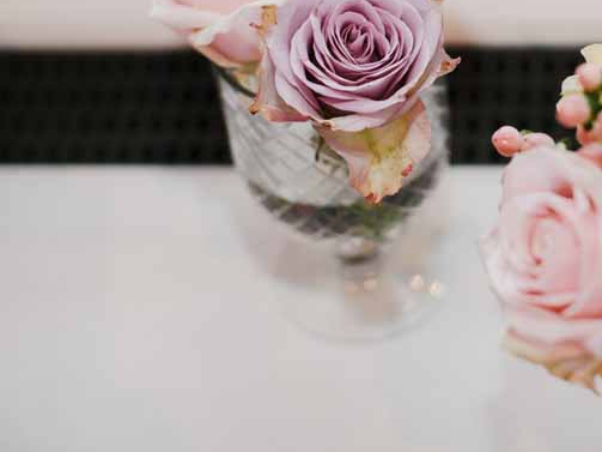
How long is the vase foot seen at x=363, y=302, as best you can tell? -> 6.8 cm
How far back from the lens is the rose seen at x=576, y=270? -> 44.6 cm
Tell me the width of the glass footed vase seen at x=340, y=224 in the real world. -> 8.6 cm
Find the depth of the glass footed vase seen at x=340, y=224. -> 61.6 cm
